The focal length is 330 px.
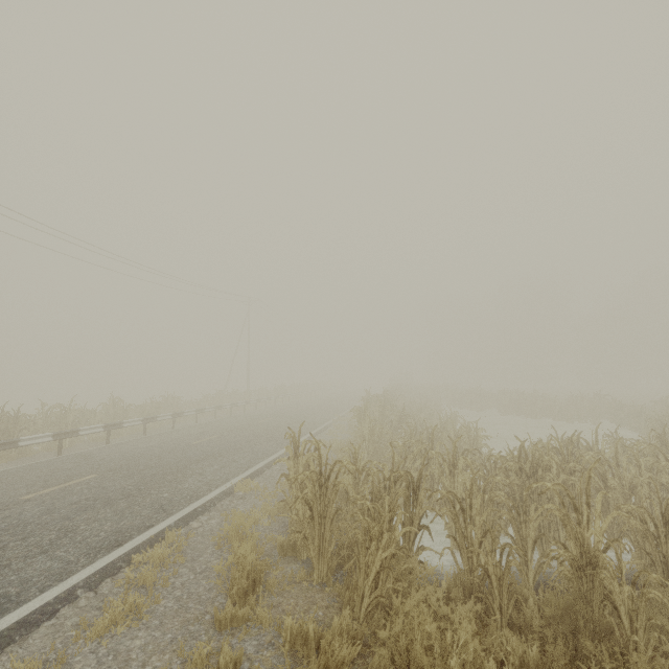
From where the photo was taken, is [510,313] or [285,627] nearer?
[285,627]

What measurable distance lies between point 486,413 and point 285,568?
88.5ft

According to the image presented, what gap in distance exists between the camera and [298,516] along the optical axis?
527 centimetres

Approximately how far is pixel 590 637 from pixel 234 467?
8.50 meters

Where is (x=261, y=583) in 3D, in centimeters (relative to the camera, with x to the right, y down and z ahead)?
(-96, 330, 442)

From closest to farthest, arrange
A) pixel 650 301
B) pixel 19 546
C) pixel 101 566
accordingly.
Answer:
pixel 101 566
pixel 19 546
pixel 650 301

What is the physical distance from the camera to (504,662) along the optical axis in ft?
11.1

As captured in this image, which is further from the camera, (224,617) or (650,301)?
(650,301)

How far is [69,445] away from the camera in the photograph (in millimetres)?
13734

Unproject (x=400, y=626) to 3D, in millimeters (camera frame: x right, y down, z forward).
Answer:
(671, 2951, 3379)

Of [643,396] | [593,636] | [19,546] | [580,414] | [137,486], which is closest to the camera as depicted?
[593,636]

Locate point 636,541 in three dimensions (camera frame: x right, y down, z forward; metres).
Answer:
(4.21, 2.90, 4.67)

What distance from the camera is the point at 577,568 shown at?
12.5ft

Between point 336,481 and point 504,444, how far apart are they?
15.8 meters

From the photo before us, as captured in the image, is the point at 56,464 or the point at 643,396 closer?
the point at 56,464

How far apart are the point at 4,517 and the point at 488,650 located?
26.8 feet

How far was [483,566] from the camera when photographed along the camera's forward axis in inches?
164
